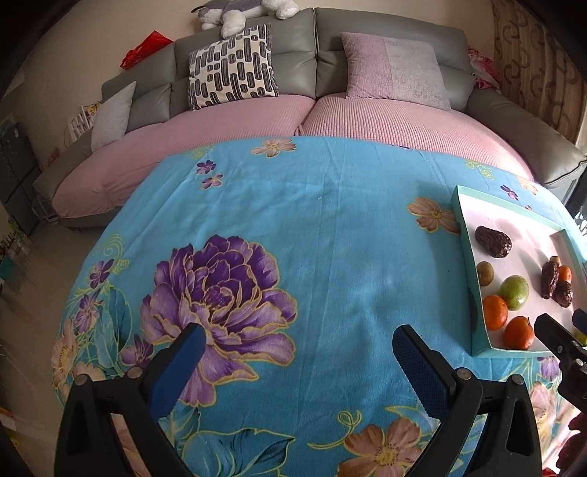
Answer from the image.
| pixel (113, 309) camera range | 8.1in |
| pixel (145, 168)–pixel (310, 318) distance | 27.4in |
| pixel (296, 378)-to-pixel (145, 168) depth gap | 15.3in |
